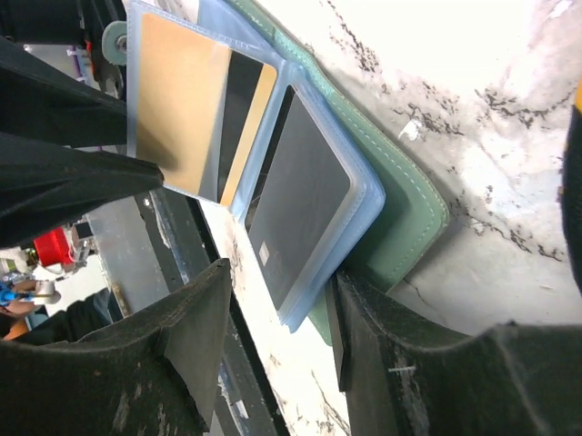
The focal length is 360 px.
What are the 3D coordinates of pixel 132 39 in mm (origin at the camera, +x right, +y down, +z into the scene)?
(-63, -70, 137)

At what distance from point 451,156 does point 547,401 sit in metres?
0.085

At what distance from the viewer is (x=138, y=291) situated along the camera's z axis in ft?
1.637

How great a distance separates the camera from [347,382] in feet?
0.357

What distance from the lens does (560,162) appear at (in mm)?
83

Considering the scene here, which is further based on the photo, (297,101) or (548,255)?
(297,101)

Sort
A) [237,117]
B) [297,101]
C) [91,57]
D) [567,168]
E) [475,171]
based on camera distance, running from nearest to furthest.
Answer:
[567,168]
[475,171]
[297,101]
[237,117]
[91,57]

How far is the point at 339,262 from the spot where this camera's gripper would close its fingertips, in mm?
34

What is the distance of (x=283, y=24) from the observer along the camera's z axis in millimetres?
142

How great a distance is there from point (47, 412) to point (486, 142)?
0.107m

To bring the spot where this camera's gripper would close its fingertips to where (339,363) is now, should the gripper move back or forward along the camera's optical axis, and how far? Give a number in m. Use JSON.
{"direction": "back", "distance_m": 0.027}

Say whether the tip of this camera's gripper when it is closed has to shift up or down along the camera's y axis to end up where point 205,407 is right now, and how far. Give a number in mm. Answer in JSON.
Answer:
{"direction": "down", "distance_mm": 37}

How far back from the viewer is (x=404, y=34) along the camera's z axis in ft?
0.342

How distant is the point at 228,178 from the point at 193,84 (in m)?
0.048

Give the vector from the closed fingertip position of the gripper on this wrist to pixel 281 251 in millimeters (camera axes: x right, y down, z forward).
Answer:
(0, -6, 5)

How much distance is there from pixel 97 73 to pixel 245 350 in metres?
0.294

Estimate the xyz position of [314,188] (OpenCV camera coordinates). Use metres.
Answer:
(0.007, -0.011, 0.127)

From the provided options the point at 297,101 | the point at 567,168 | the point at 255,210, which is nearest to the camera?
the point at 567,168

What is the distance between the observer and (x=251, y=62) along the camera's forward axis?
0.135m

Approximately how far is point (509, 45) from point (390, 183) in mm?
46

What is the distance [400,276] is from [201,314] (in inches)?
2.51

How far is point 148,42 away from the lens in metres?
0.137

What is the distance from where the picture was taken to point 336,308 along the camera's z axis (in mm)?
126

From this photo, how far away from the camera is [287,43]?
0.444 ft

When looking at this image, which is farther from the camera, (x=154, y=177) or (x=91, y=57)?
(x=91, y=57)

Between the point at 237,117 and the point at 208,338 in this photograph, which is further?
the point at 237,117

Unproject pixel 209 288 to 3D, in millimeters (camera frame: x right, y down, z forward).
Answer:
(-27, 22, 113)
